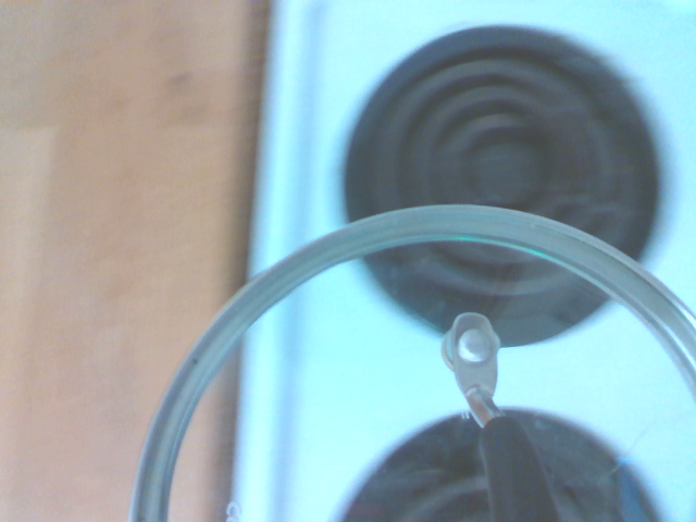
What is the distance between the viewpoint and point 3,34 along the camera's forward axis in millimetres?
386

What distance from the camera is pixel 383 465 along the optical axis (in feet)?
1.128

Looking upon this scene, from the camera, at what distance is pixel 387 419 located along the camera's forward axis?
34.9 centimetres

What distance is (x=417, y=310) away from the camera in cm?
35.8

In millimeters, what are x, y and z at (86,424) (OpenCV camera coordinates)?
(-137, 89, 347)

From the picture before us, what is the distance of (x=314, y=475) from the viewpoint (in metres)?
0.343

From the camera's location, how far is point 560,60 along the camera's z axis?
38.2cm

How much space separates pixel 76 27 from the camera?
0.386 metres

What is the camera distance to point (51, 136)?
0.374m

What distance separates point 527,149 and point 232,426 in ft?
0.728

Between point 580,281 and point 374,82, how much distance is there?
16.0 cm

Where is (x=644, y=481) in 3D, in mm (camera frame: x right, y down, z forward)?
(152, 116, 342)

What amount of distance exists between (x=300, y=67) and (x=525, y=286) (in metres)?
0.178

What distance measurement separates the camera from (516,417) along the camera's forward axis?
0.348 metres

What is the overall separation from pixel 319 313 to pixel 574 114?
0.182m

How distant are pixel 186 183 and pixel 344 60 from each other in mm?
115

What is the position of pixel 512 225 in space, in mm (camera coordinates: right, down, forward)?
(48, -9, 195)

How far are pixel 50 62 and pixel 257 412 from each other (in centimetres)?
23.2
